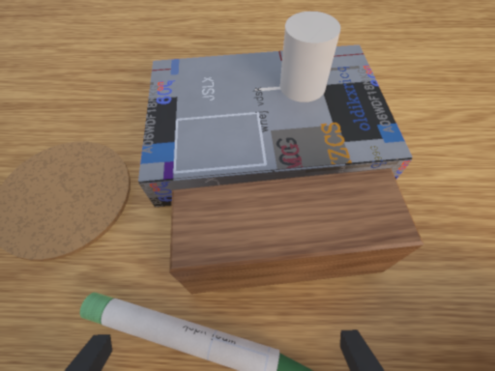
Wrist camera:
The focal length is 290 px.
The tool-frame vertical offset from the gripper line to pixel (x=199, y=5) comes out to 9.2 inches up.
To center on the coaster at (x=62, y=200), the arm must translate left.
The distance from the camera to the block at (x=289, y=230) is 5.5 inches.
